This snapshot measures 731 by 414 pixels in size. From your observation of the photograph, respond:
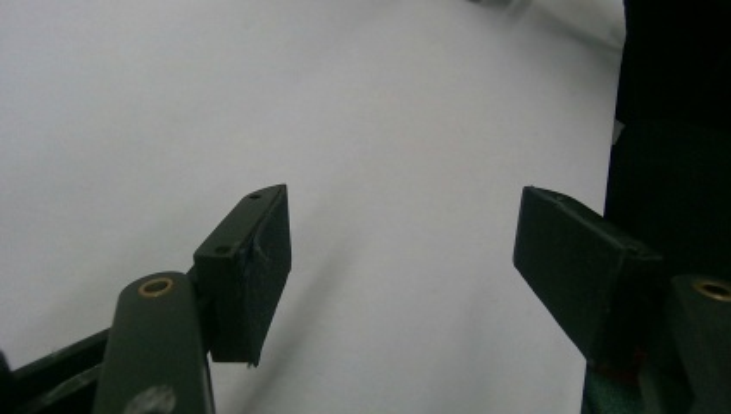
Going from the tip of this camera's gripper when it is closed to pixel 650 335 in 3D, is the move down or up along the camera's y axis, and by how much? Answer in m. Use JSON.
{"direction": "down", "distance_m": 0.023}

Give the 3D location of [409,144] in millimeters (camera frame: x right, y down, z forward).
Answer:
(25, -37, 218)

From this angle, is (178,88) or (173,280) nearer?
(173,280)

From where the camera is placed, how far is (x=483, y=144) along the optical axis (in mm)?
238

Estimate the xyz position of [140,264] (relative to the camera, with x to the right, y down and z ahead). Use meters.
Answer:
(-0.086, 0.022, 0.142)

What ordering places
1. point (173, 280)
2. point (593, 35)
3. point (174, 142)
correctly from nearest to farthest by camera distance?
point (173, 280) → point (174, 142) → point (593, 35)

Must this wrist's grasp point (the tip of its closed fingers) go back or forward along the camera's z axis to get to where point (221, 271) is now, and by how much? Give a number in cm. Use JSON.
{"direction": "back", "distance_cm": 4.3}

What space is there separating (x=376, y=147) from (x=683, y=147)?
8.94 inches

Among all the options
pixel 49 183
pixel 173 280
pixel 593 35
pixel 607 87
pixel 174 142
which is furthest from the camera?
pixel 593 35

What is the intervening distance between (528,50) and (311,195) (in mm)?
247

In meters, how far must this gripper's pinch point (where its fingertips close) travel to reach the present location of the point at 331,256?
0.07

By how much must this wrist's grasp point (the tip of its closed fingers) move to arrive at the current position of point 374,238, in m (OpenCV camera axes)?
(-0.005, 0.013, 0.067)

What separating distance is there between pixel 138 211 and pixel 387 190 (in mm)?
113

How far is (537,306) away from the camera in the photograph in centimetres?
18.8

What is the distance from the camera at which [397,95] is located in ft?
0.77

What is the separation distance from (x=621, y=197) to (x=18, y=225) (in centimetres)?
32.5

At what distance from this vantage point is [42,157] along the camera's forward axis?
15.1 centimetres

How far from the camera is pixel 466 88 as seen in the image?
261 mm

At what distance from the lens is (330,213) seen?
17.9 cm

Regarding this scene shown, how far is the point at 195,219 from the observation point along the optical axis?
157 mm

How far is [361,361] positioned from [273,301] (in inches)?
2.95

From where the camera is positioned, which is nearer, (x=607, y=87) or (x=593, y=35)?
(x=607, y=87)

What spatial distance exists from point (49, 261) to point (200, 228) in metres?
0.05

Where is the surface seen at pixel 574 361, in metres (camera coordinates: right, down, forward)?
(0.101, 0.074, 0.179)

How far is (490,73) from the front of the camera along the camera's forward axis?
281 mm

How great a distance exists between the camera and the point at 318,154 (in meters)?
0.19
